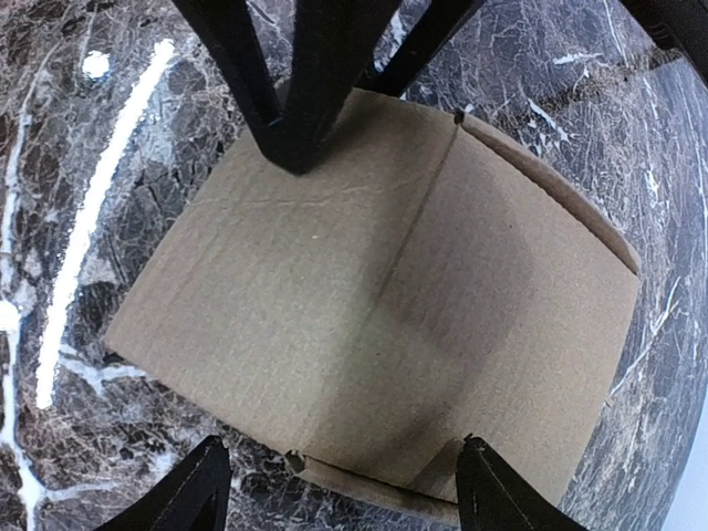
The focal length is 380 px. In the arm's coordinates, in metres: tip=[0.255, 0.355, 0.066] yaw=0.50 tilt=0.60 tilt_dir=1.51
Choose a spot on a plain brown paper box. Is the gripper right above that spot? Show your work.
Plain brown paper box: pixel (414, 295)
Where the gripper would land: (345, 458)
Offset right in the picture ≈ 0.017 m
Offset up in the picture ≈ 0.044 m
Picture right, in the arm's axes = (cos(yaw), sin(yaw)) = (cos(0.50), sin(0.50)) = (0.878, 0.479)
Picture up, in the arm's axes = (-sin(yaw), cos(yaw)) = (-0.479, 0.878)
Move = offset right · picture right + offset up · picture up = 0.017 · (0.878, 0.479) + 0.044 · (-0.479, 0.878) = (-0.006, 0.047) m
Target = tip + move = (0.255, 0.355) + (-0.006, 0.047) = (0.249, 0.402) m
Distance to move = √((-0.006)² + 0.047²) = 0.047 m
Lined up (within 0.02 m)? 0.047 ≥ 0.02, so no
